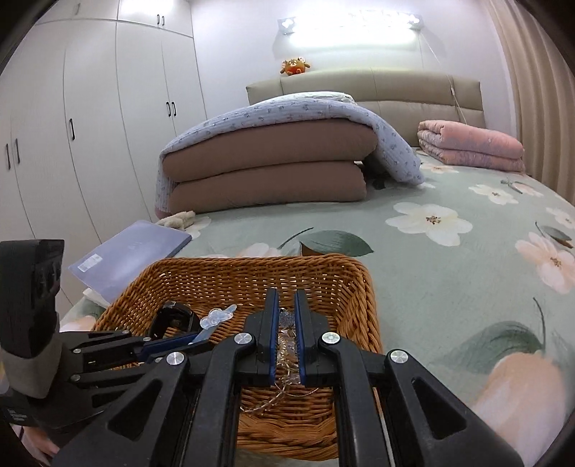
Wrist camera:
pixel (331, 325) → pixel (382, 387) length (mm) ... 159
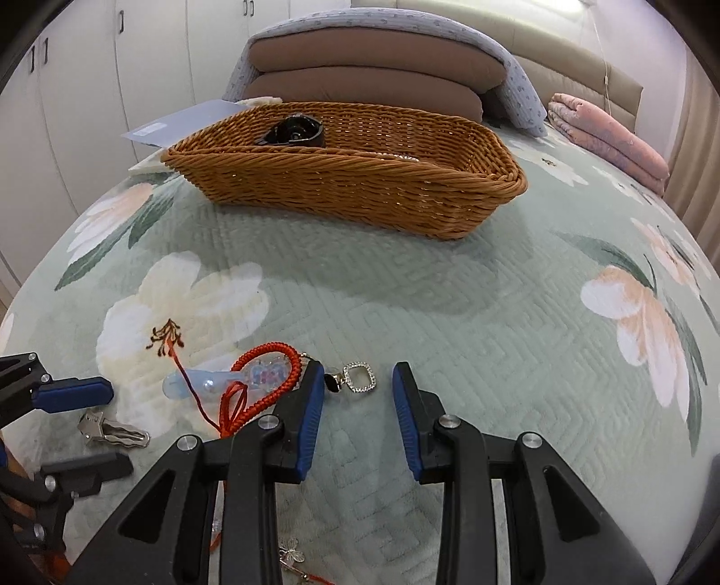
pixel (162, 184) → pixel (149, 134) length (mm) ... 136
